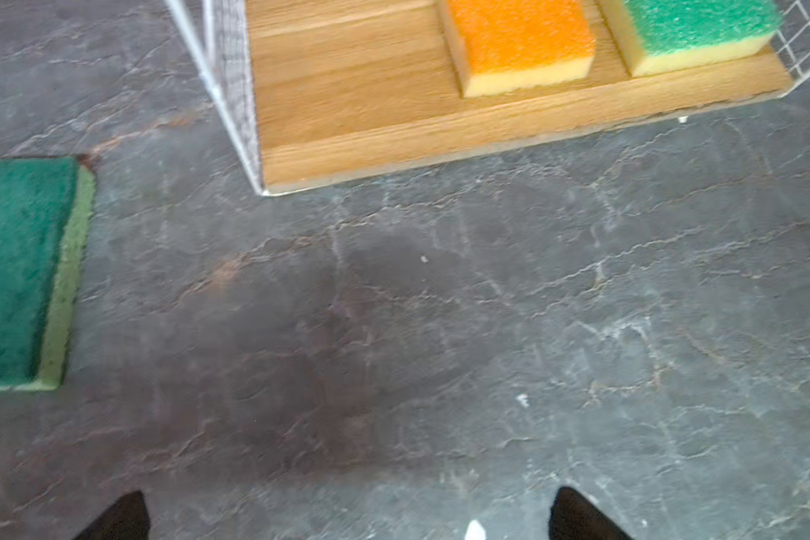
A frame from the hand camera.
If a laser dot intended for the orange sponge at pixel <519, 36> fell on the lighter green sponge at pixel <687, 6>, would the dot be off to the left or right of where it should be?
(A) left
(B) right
B
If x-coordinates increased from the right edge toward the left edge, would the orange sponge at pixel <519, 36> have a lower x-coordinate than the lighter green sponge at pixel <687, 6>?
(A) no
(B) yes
A
